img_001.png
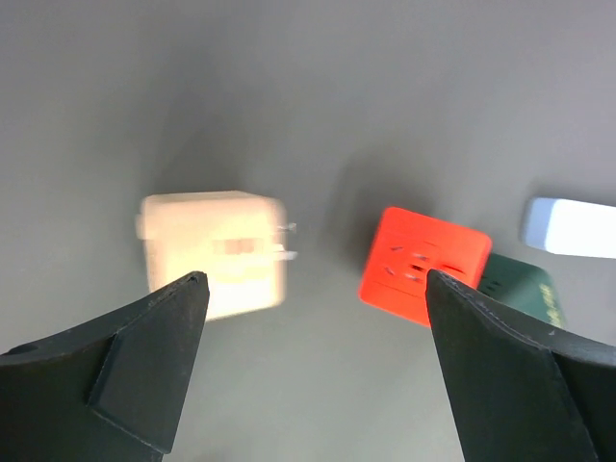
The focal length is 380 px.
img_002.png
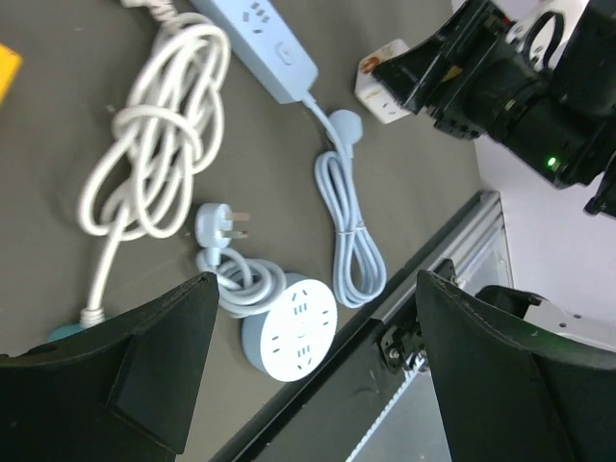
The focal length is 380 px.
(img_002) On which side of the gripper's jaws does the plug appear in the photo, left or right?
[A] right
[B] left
[B]
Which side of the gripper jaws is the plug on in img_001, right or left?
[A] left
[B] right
[B]
